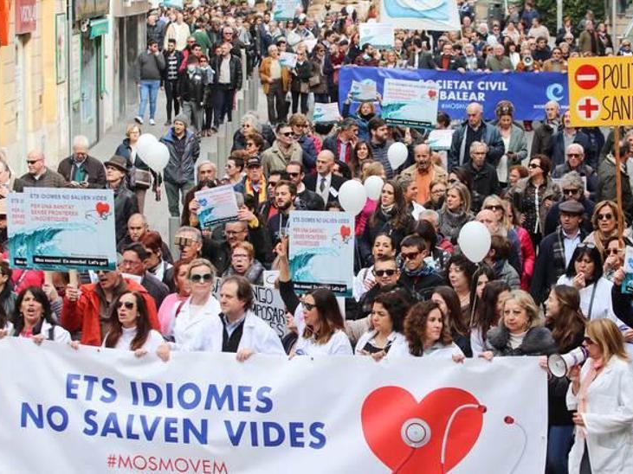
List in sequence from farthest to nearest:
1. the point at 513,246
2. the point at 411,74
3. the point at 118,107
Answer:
1. the point at 118,107
2. the point at 411,74
3. the point at 513,246

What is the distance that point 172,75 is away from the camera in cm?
3434

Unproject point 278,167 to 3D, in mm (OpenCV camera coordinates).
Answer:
(-365, -669, 20225)

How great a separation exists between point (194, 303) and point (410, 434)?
2.06m

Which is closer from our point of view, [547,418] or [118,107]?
[547,418]

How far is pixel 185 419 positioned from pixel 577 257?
2.76 meters

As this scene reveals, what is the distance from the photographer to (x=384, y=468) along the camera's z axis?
10698 millimetres

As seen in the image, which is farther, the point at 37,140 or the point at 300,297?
the point at 37,140

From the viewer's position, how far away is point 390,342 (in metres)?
11.2

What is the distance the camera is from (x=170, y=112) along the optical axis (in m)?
34.9

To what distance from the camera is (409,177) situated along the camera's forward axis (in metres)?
18.2

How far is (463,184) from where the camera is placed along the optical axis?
16706mm

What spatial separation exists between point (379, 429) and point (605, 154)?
9.59 metres

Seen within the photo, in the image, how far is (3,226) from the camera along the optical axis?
52.3 feet

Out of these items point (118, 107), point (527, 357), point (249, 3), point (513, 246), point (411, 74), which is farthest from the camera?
point (249, 3)

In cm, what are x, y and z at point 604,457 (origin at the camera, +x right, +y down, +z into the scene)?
(141, 107, 1023)

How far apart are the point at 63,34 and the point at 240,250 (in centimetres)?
2015

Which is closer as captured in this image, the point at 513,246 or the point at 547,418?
the point at 547,418

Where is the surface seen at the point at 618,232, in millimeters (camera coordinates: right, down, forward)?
(2046, -32, 14200)

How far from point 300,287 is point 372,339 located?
158 cm

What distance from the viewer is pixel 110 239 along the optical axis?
12427 millimetres

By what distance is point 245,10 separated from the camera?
61.7 metres

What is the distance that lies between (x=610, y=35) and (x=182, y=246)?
40.9m
